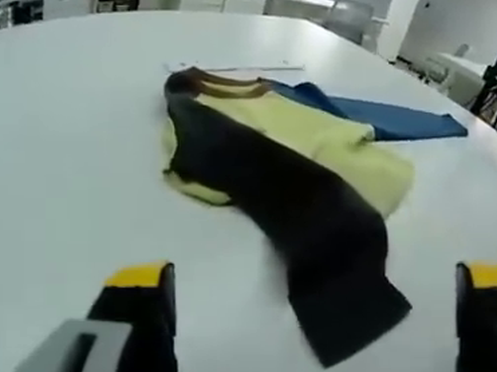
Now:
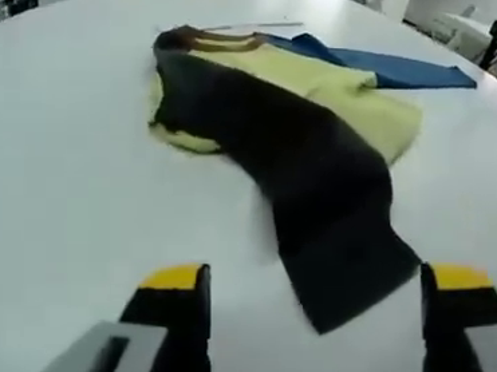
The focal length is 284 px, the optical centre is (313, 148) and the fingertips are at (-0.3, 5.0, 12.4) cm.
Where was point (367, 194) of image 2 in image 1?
[364, 249]
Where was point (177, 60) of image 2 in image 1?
[187, 105]
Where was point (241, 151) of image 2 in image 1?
[254, 207]
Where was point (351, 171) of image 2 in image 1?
[353, 231]
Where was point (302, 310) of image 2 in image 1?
[309, 346]
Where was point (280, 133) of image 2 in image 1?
[290, 192]
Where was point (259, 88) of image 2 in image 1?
[269, 148]
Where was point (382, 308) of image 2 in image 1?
[380, 346]
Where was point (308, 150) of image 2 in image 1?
[316, 210]
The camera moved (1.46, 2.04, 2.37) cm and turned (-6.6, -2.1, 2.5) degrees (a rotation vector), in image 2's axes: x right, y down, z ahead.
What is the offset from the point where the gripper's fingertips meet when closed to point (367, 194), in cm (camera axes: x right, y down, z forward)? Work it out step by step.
Match in image 1: (364, 249)
Lens distortion: too large to triangulate
Depth ≈ 19.4 cm
Right of the camera = (x - centre x) * depth / focal length = (367 - 313) * 19.4 / 284 = 3.7 cm
Down from the camera = (y - centre y) * depth / focal length = (194 - 148) * 19.4 / 284 = 3.1 cm
From the fingertips = (right, down, depth) - fingertips = (3.7, 3.1, 19.4) - (-0.3, 5.0, 12.4) = (4.0, -1.9, 7.0) cm
Would closing now pinch that exact spot? no
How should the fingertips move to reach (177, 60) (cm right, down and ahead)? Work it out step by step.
Match in image 1: (187, 105)
Lens distortion: too large to triangulate
Depth ≈ 27.0 cm
Right of the camera ≈ -14.7 cm
Down from the camera ≈ -9.5 cm
From the fingertips = (right, down, depth) - fingertips = (-14.7, -9.5, 27.0) - (-0.3, 5.0, 12.4) = (-14.4, -14.5, 14.6) cm
Would closing now pinch that exact spot? no
